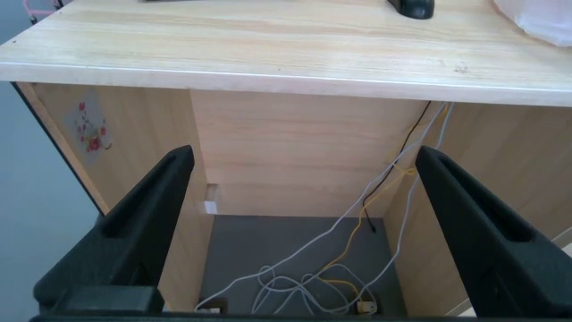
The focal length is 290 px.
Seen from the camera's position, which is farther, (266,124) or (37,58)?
(266,124)

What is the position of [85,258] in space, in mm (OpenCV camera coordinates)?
(-51, 23, 74)

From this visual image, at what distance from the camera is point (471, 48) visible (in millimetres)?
349

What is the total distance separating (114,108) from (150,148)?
0.150 meters

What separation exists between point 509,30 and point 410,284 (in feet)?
2.974

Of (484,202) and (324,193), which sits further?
(324,193)

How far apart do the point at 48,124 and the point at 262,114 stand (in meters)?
0.610

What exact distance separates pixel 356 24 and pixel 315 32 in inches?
2.52

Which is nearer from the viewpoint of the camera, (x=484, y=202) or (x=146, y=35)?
(x=484, y=202)

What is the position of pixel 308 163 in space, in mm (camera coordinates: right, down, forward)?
(84, -15, 1054)

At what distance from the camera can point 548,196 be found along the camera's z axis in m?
0.557

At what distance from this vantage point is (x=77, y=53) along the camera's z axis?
0.281m

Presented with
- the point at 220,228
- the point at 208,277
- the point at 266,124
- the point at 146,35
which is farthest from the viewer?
the point at 220,228

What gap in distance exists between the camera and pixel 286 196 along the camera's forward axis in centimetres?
118.9

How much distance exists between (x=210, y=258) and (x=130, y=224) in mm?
1126

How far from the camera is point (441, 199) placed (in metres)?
0.114

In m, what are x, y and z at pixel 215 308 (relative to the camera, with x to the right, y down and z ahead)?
(-0.245, 0.496, 1.039)

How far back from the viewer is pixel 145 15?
350 millimetres

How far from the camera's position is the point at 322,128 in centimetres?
94.3

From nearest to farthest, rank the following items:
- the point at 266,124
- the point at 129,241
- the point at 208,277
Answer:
the point at 129,241, the point at 266,124, the point at 208,277

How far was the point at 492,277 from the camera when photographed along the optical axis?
0.085m

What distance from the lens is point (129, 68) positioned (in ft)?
0.875

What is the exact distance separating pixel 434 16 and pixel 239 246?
1.004 metres
